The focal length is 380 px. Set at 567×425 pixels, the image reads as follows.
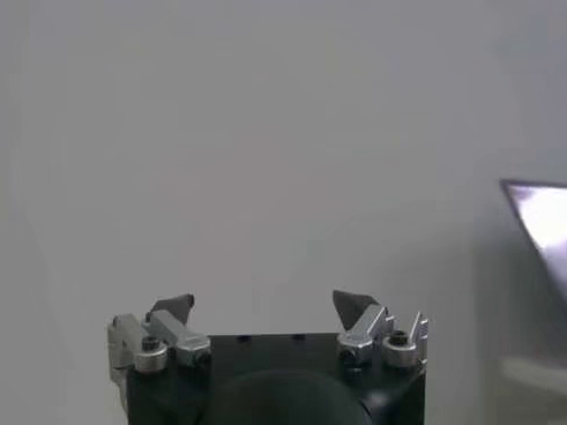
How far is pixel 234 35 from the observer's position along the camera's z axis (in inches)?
21.80

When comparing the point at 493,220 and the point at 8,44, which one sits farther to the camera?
the point at 493,220

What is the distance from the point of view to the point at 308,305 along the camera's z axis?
539 millimetres

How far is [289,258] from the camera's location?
1.784ft

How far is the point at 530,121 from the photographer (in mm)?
699

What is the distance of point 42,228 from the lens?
1.538ft

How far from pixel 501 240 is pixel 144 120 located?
22.90 inches

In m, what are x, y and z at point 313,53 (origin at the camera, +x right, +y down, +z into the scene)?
(0.045, -0.242, 0.589)

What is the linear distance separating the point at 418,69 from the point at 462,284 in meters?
0.349

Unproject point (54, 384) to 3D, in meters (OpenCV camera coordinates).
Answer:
(-0.284, 0.213, 0.446)

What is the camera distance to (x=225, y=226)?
1.734 ft

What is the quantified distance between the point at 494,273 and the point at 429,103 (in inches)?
11.44

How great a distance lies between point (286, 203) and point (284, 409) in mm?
440

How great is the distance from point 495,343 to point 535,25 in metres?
0.566

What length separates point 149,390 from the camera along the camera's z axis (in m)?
0.132

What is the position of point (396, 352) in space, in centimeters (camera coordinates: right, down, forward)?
(4.6, 5.7, 15.6)

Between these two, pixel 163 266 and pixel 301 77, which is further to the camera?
pixel 301 77

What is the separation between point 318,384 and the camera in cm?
13.6

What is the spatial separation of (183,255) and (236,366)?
0.378 m

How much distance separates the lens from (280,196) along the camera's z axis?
555 mm

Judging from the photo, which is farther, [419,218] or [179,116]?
[419,218]
